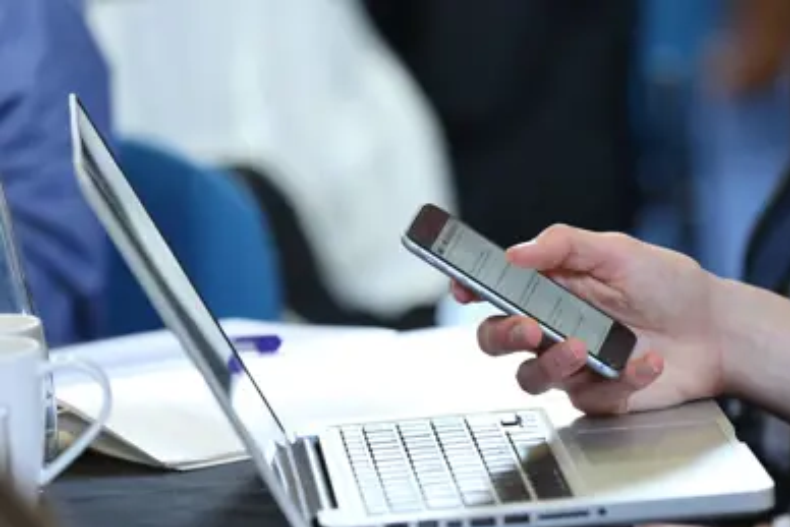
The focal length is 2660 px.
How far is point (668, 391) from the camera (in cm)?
144.8
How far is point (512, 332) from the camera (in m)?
1.383
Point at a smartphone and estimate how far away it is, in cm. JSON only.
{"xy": [518, 287], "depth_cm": 137.8}
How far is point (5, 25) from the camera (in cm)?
200.8
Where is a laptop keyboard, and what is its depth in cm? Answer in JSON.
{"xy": [455, 462], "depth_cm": 131.6}
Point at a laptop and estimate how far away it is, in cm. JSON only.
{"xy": [432, 450], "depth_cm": 133.7}
